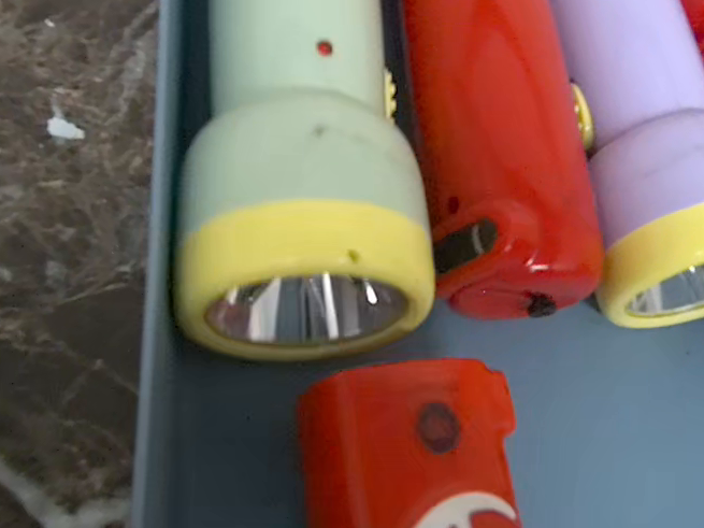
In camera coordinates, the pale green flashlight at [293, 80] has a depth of 130 millimetres.
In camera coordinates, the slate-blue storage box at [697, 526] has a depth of 165 millimetres.
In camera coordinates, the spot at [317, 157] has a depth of 120 millimetres.
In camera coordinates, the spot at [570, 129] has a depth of 149 millimetres.
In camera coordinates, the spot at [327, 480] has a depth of 120 millimetres.
